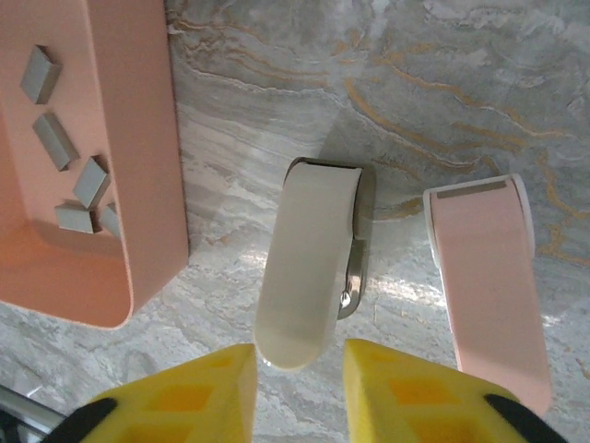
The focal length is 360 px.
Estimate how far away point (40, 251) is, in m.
0.209
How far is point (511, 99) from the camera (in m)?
0.110
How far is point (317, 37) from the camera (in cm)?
12.6
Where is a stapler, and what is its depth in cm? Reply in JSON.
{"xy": [309, 258], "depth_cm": 10.6}
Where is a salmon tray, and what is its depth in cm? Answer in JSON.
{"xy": [147, 138], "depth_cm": 13.7}
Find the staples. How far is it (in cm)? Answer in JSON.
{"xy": [53, 140], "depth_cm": 17.9}
